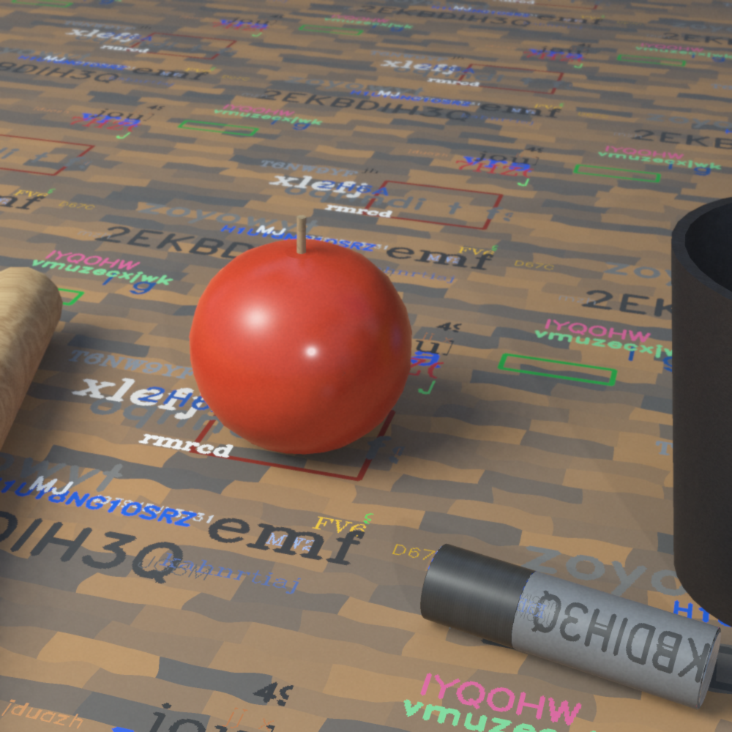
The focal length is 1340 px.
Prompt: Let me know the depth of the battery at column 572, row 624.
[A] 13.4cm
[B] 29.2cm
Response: [B] 29.2cm

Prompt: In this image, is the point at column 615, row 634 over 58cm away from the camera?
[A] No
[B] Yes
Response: [A] No

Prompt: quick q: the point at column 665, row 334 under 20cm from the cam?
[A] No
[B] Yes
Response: [A] No

